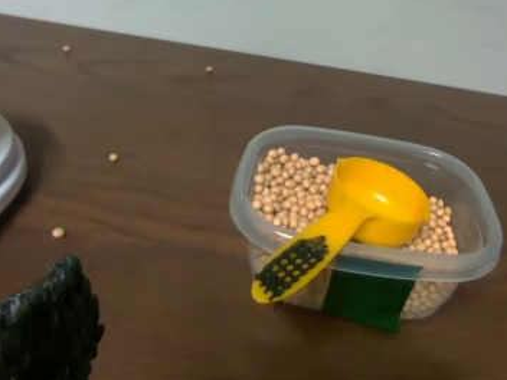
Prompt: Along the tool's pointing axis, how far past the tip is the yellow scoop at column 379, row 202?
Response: approx. 174 millimeters

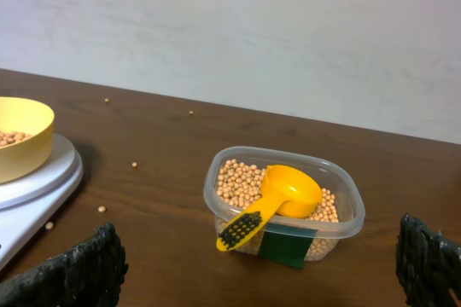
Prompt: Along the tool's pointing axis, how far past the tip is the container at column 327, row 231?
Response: approx. 119 millimeters

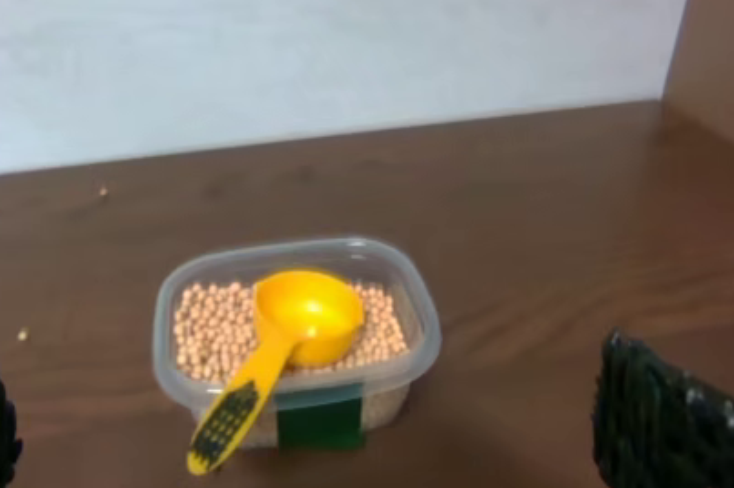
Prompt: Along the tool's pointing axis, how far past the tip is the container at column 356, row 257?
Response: approx. 262 millimeters

